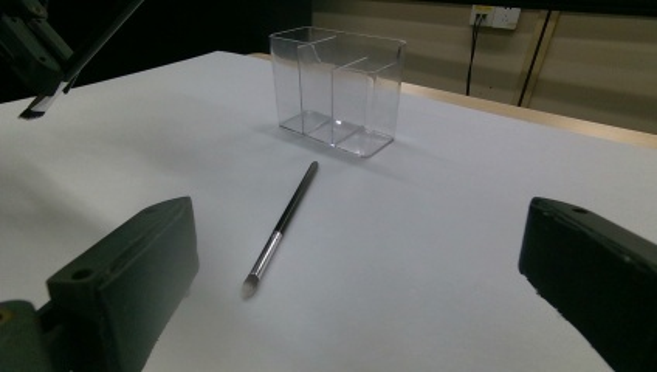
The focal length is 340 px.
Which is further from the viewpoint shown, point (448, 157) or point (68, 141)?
point (68, 141)

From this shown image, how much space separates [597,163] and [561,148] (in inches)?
1.37

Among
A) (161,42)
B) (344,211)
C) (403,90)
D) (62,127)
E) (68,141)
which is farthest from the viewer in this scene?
(161,42)

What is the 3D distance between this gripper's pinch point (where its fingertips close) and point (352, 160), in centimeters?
21.9

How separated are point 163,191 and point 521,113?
1.503ft

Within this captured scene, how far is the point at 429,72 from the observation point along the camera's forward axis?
59.15 inches

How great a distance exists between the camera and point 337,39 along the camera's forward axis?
0.35 meters

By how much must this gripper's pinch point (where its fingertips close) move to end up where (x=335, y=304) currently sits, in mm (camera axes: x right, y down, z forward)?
(-5, 63, 84)

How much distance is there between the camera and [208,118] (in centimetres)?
41.7

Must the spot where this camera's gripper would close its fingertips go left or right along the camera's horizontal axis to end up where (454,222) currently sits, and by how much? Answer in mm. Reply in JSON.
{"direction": "right", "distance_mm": 86}

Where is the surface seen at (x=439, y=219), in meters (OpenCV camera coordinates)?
(0.084, 0.026, 0.255)

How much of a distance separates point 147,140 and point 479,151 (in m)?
0.35

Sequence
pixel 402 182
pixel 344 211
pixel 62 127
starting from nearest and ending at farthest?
pixel 344 211 → pixel 402 182 → pixel 62 127

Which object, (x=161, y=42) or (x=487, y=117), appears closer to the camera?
(x=487, y=117)

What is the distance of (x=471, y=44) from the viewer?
1.35 metres

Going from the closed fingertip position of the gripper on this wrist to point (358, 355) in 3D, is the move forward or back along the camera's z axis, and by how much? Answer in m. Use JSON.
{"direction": "forward", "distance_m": 0.058}

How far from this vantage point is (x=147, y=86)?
0.52m

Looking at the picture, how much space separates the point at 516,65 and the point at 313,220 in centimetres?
137.7

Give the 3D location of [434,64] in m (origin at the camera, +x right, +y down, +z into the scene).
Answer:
(0.469, -0.531, 1.476)

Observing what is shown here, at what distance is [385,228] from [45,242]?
0.808ft

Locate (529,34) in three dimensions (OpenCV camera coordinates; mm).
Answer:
(743, -555, 1233)

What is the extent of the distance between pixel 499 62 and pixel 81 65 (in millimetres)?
1465

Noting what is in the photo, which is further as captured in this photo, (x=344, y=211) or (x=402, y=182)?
(x=402, y=182)

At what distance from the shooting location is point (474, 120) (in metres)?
0.40

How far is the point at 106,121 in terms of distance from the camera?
415 millimetres

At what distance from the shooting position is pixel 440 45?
1.42m

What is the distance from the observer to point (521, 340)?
0.575 feet
